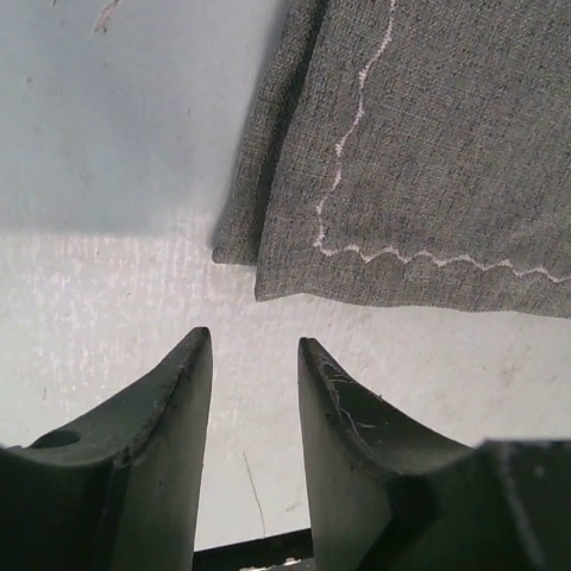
Measured along the approach axis, the fingertips are short of the cloth seen at column 501, row 161 by 7.6 cm.
To line the gripper up with the cloth seen at column 501, row 161, it needs to move 9.4 cm right.
